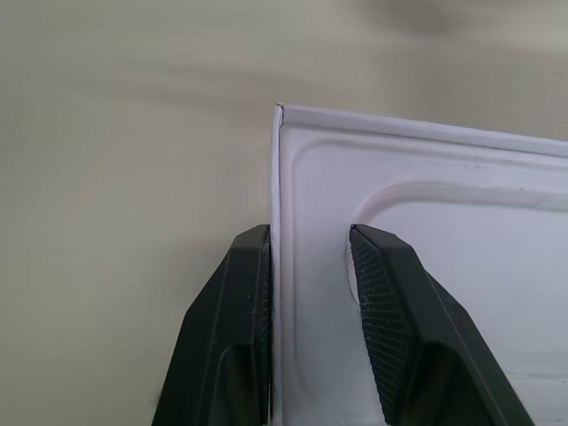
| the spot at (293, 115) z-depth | 11 cm |
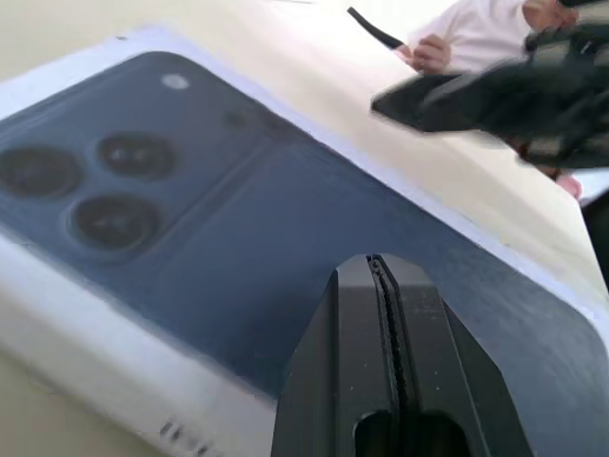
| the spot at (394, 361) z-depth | 6 cm |
